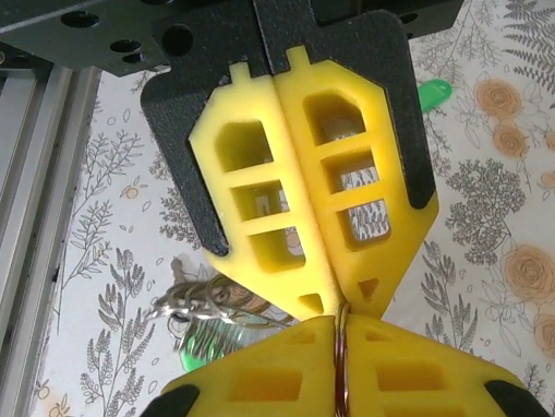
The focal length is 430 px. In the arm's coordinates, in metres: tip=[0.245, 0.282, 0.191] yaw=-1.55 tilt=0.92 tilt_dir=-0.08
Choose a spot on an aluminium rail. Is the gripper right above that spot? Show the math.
Aluminium rail: pixel (26, 185)
Spot straight below the gripper: (298, 371)
Offset right in the image ~ -0.187 m
Offset up in the image ~ 0.115 m
Image right, in the arm's axes = (cos(yaw), sin(yaw)) = (cos(-1.55), sin(-1.55)) = (0.021, -1.000)
Image up, in the arm's axes = (-sin(yaw), cos(yaw)) = (1.000, 0.021)
Move = offset right * image right + offset up * image up = -0.187 * (0.021, -1.000) + 0.115 * (1.000, 0.021) = (0.111, 0.189) m
Goal = tip + move = (0.245, 0.282) + (0.111, 0.189) = (0.356, 0.471) m
Length of the move = sqrt(0.111**2 + 0.189**2) = 0.219 m
Lined up (within 0.02 m)? 0.219 >= 0.02, so no
